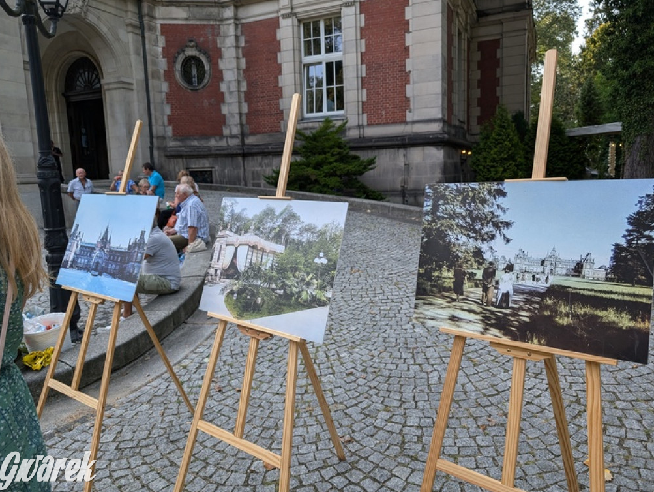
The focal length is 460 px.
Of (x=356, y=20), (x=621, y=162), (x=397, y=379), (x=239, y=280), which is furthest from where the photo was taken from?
(x=621, y=162)

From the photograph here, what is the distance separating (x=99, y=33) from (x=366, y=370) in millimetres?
13837

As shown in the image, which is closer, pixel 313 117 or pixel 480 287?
pixel 480 287

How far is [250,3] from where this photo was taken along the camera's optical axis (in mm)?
14589

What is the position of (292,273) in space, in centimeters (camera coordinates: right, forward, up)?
(-18, 240, -14)

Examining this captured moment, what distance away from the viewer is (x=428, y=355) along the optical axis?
13.2 ft

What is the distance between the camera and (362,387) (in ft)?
11.6

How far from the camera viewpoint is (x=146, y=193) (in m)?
8.37

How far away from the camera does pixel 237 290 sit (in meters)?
2.58

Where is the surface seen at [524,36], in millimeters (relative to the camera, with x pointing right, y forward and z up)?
(6866, 15894, 7263)

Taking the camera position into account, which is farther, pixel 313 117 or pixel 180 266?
pixel 313 117

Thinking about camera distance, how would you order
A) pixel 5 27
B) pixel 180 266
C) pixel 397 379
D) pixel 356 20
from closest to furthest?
pixel 397 379 → pixel 180 266 → pixel 5 27 → pixel 356 20

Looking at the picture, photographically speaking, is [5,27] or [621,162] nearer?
[5,27]

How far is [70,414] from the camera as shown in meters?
3.32

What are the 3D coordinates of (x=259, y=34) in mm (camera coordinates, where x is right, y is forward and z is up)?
(-2186, 14700, 6801)

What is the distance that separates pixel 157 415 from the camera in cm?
323

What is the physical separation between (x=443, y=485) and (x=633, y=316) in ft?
4.56

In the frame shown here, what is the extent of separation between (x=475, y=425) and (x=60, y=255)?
3915 millimetres

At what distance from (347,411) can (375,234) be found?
5.97 meters

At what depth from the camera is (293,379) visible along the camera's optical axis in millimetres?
2179

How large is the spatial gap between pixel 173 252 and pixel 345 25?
10.7 metres

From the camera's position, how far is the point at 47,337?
11.9 ft

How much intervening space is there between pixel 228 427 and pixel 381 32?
1253 cm
